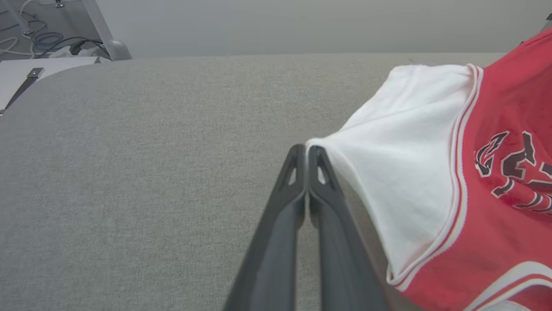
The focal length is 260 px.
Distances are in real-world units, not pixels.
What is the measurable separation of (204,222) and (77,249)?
0.373ft

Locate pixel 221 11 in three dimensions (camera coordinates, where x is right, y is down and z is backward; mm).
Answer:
(-126, -336, -575)

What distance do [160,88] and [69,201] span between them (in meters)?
0.177

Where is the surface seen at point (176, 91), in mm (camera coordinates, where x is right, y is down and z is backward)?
(-140, -90, -363)

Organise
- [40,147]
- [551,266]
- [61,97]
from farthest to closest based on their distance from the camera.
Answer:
[61,97], [40,147], [551,266]

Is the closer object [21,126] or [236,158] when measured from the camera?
[236,158]

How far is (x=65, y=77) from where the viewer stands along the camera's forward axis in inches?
15.82

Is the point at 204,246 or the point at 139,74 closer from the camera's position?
the point at 204,246

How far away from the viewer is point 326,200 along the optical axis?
0.076m

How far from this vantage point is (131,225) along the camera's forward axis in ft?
0.841

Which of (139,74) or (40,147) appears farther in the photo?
(139,74)

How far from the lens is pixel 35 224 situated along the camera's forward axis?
25.9cm

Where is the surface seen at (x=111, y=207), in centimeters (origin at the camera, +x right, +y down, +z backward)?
(-16.2, 5.1, -26.6)

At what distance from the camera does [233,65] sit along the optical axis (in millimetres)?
411

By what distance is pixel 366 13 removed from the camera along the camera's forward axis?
0.580 metres

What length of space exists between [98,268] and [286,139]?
21.9cm

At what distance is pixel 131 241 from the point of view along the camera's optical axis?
9.78 inches

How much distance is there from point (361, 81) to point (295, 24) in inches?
12.23

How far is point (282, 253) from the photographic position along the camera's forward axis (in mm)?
65

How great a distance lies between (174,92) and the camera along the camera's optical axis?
36.1 centimetres

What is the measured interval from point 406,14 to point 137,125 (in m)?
0.645

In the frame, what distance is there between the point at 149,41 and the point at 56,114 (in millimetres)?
378

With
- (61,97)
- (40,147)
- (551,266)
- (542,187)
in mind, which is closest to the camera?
(551,266)
